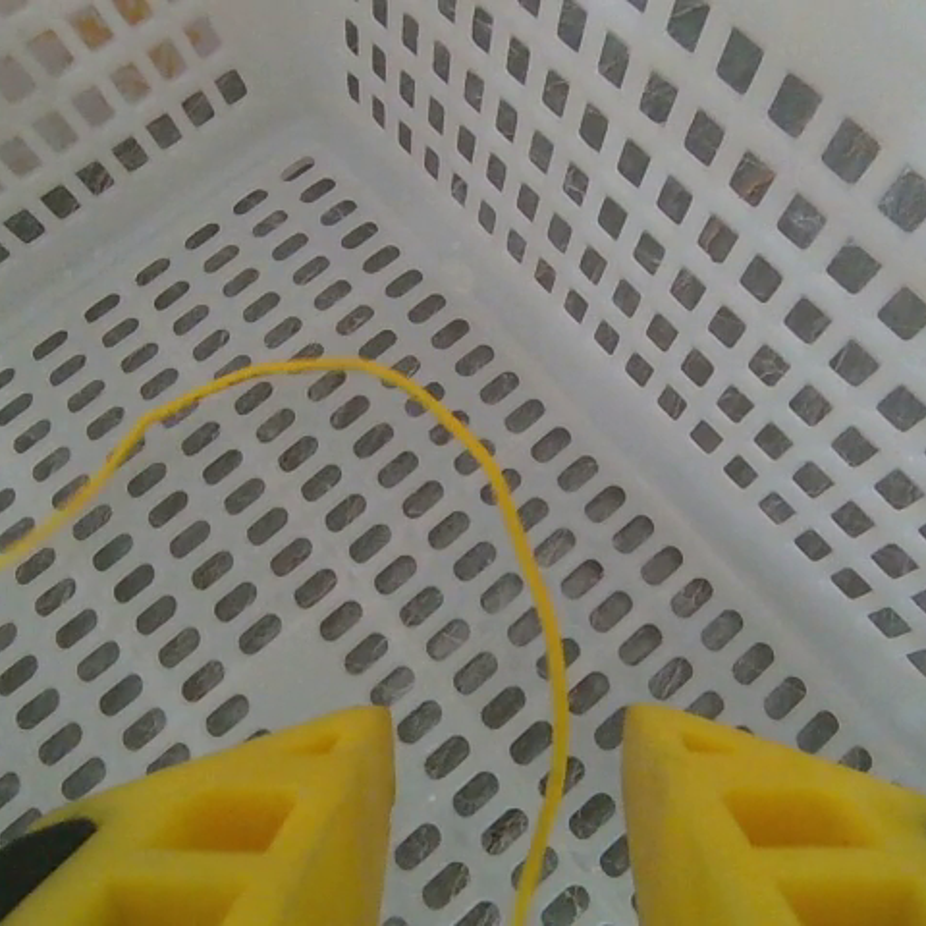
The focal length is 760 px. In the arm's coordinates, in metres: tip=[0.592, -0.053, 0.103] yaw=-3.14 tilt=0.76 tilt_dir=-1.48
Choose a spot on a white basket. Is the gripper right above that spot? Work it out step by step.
White basket: at (755, 269)
Where the gripper would land: (535, 719)
Gap right in the image: about 0.040 m
Gap up in the image: about 0.074 m
Image right, in the arm's axes = (cos(yaw), sin(yaw)) = (cos(-3.14), sin(-3.14)) = (-1.000, -0.002)
Image up, in the arm's axes = (-sin(yaw), cos(yaw)) = (0.002, -1.000)
Move = gap right * image right + gap up * image up = 0.040 * (-1.000, -0.002) + 0.074 * (0.002, -1.000) = (-0.040, -0.074) m
Goal = tip + move = (0.592, -0.053) + (-0.040, -0.074) = (0.552, -0.127) m
Length of the move = sqrt((-0.040)^2 + (-0.074)^2) = 0.084 m
Lined up (within 0.02 m)? 0.084 >= 0.02, so no
